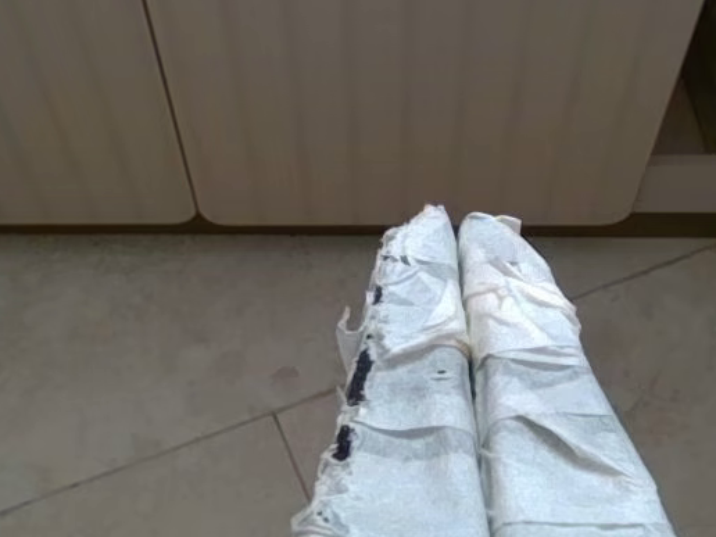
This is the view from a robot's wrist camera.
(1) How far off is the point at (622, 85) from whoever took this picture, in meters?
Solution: About 0.733 m.
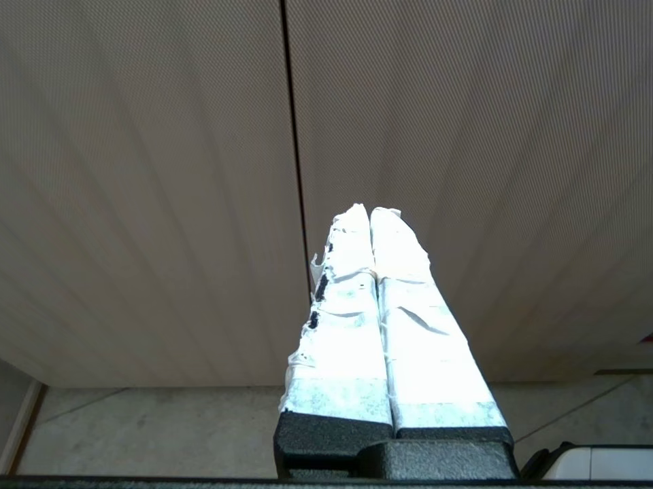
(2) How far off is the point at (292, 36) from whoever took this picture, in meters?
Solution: About 0.216 m.
